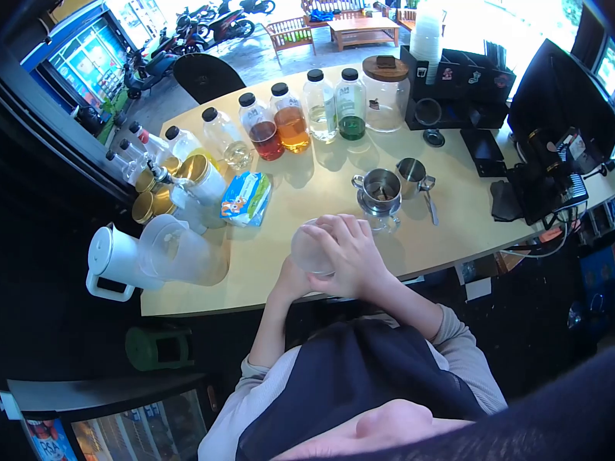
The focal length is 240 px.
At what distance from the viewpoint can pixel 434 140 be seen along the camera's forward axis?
627mm

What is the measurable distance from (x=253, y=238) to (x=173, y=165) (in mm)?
308

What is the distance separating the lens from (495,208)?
1.693 feet

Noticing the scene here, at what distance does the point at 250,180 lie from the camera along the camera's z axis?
598mm

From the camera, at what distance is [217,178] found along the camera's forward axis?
22.86 inches

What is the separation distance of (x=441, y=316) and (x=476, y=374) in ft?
0.459

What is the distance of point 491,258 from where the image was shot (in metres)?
0.958

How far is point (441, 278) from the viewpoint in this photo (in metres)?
1.111

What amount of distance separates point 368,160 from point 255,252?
40.4 cm

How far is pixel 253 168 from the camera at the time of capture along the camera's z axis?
692mm

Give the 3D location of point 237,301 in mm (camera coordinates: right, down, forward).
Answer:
(-185, 186, 582)

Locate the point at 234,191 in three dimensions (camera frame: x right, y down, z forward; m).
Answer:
(-0.193, -0.103, 0.601)

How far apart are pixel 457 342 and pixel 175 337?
1.653 m

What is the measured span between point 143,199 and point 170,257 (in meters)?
0.186

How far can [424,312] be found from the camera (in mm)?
343

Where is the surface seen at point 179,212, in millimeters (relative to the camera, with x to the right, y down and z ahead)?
(-320, -48, 527)

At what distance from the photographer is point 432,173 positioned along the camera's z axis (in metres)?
0.587
